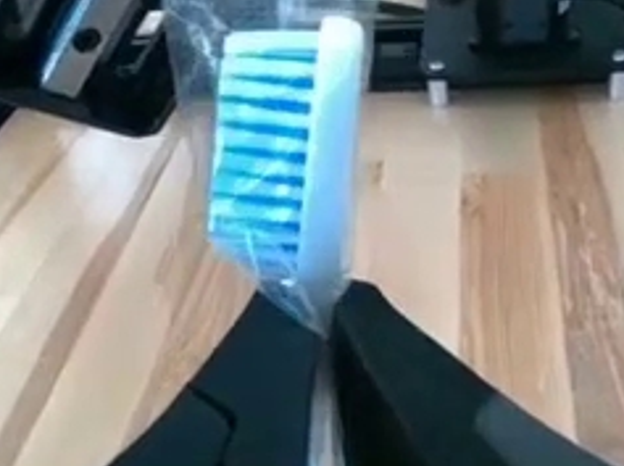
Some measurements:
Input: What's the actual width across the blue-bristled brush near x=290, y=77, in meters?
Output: 0.016m
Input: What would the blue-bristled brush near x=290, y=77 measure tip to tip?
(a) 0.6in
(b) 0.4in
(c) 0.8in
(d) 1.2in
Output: (d) 1.2in
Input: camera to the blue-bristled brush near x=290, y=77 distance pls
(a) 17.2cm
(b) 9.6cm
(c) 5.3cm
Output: (b) 9.6cm
